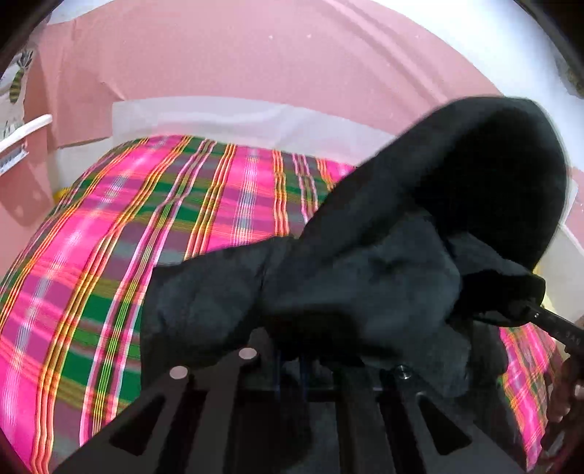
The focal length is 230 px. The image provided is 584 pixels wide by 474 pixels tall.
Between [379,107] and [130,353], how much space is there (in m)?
0.802

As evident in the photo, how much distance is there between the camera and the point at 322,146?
25.44 inches

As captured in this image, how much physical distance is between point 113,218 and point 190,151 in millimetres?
306

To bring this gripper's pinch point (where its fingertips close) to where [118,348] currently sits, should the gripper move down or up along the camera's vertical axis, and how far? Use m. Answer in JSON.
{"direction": "down", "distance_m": 0.064}

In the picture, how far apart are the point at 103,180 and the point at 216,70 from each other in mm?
425

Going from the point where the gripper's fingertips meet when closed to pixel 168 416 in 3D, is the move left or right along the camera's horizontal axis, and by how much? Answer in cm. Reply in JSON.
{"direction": "left", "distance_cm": 3.2}

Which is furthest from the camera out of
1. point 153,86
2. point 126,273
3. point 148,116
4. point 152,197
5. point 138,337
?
point 148,116

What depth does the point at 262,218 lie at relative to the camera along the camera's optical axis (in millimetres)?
389

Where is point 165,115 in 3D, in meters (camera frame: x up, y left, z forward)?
(0.416, 0.380, 0.523)

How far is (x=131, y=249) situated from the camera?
0.832 ft

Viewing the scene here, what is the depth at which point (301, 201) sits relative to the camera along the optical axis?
462mm

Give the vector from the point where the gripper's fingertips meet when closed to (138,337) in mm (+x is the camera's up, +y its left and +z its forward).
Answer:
(-55, 153, 48)

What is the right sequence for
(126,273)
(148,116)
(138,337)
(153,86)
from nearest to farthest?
1. (138,337)
2. (126,273)
3. (153,86)
4. (148,116)

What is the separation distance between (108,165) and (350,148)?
0.691 meters

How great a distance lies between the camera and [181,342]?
0.473ft

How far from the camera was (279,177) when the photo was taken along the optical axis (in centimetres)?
50.1

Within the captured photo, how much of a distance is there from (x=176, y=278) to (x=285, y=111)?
22.99 inches

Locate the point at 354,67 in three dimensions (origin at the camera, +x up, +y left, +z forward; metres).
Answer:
(0.533, -0.191, 0.470)

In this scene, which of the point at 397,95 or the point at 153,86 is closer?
the point at 153,86

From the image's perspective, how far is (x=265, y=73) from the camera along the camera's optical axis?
1.584ft

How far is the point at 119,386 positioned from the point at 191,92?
70.1cm

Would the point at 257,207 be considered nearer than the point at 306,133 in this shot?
Yes

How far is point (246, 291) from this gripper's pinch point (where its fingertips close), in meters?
0.061

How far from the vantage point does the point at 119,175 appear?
13.89 inches

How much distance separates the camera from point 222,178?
43.6cm

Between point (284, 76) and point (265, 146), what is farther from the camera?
point (265, 146)

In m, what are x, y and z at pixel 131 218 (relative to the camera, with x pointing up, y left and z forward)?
(0.051, 0.251, 0.292)
